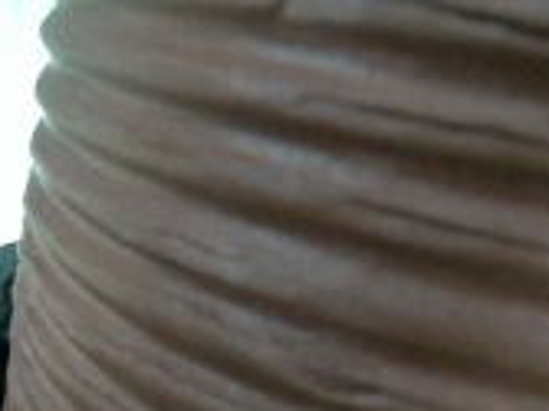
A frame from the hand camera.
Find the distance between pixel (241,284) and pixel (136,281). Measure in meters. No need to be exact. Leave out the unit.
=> 0.01
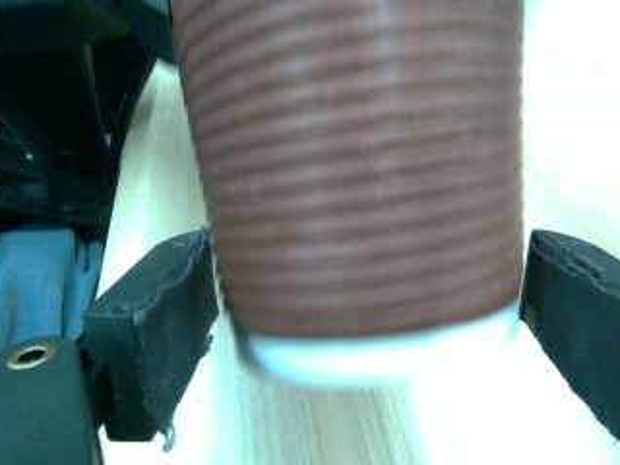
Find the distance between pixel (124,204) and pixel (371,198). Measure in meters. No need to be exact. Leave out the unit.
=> 0.28
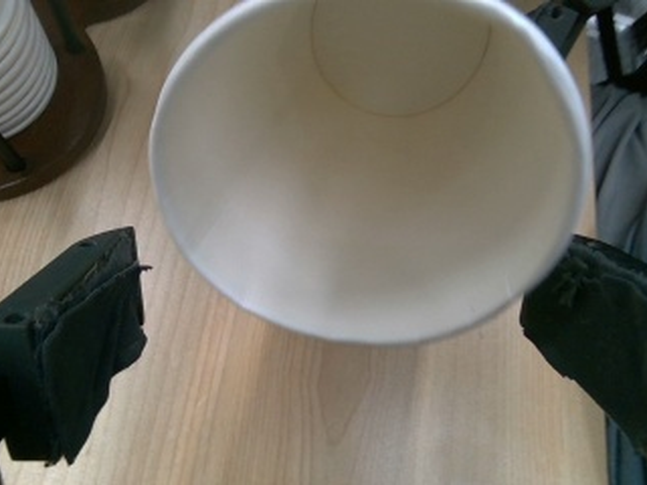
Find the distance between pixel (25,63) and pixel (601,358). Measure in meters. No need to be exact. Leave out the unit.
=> 0.20
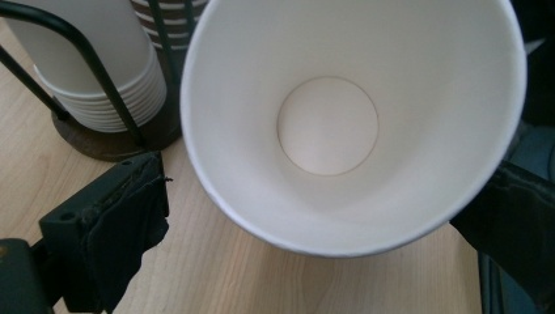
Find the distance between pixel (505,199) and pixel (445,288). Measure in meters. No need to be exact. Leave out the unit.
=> 0.19
